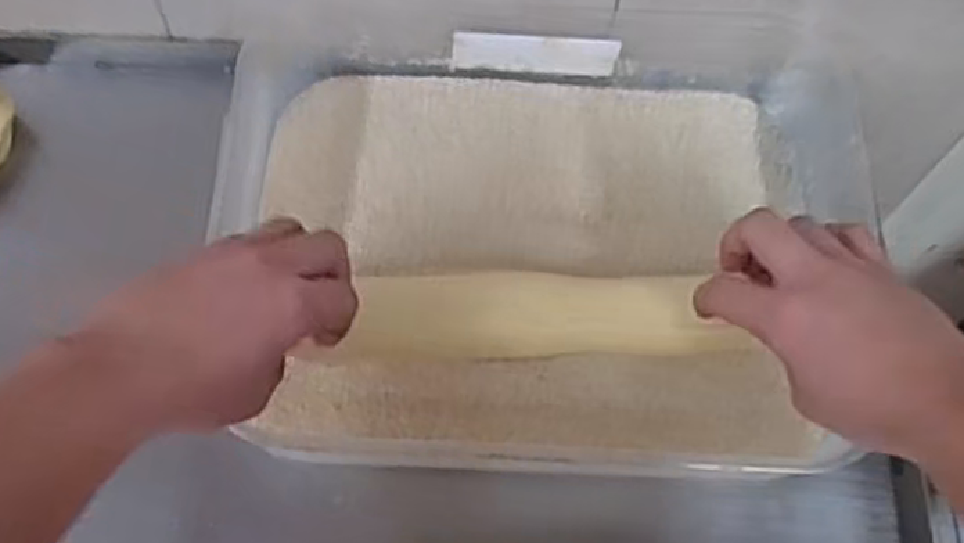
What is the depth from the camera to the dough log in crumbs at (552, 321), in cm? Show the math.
Opposite edges: (293, 351), (757, 342)
True span across the line of sight: about 28.4 cm
Apparent span = sqrt((757 - 293)^2 + (351 - 342)^2) = 464 px
Focal length: about 990 px
Distance = focal length * true span / apparent span = 990 * 28.4 / 464 = 60.6 cm
